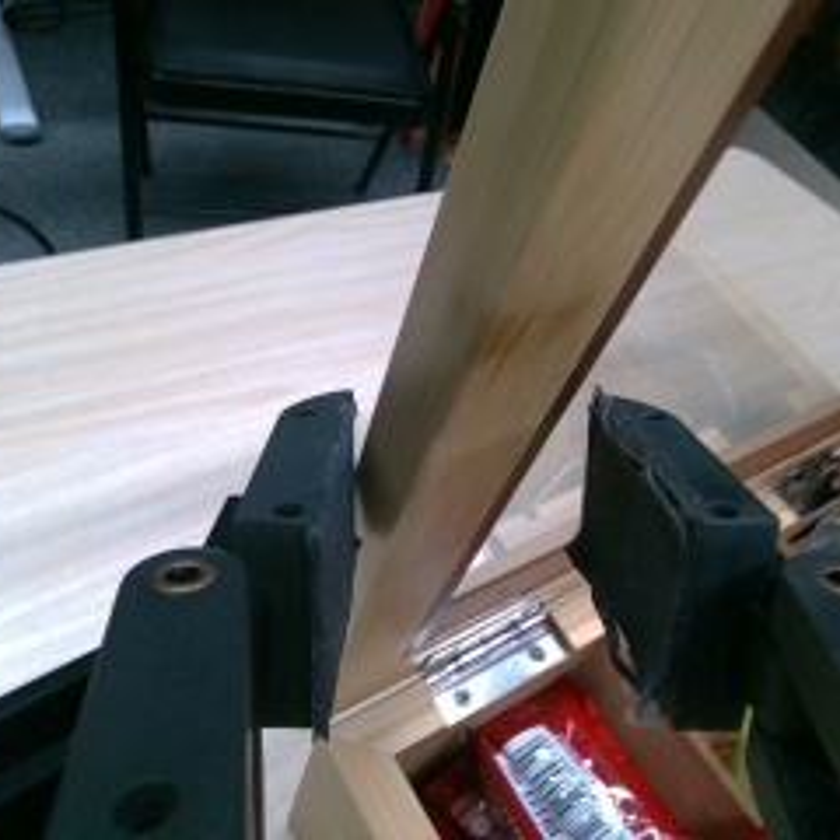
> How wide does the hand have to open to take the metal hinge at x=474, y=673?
1.6 cm.
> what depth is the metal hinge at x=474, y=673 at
18.0 cm.
